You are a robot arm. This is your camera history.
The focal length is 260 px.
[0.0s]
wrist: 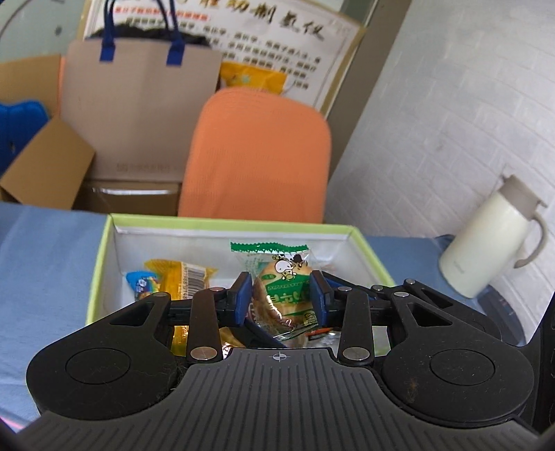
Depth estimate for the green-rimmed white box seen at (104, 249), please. 173 millimetres.
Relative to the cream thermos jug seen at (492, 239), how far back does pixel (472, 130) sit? 154 millimetres.
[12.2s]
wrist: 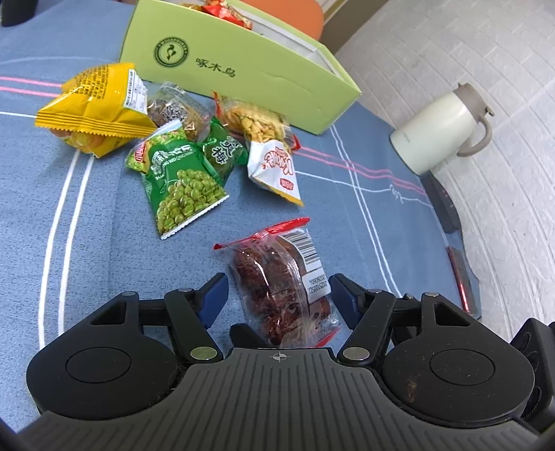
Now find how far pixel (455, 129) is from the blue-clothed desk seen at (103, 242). 642 millimetres.
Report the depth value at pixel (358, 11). 831 millimetres.
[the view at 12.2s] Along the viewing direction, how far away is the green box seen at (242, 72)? 243 millimetres.
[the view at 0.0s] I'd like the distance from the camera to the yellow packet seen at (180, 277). 206 millimetres.
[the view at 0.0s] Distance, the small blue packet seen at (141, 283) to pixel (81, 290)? 93 millimetres.
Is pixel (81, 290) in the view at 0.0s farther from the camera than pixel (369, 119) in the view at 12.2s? No.
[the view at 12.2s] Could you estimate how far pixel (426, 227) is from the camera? 445 millimetres.
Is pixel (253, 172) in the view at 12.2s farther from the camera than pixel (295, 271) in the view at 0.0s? Yes.
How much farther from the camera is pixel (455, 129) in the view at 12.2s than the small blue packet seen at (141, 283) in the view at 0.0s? 263 millimetres.
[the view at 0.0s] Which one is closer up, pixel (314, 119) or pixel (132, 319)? Pixel (132, 319).
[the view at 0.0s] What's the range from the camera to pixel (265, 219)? 667 millimetres.
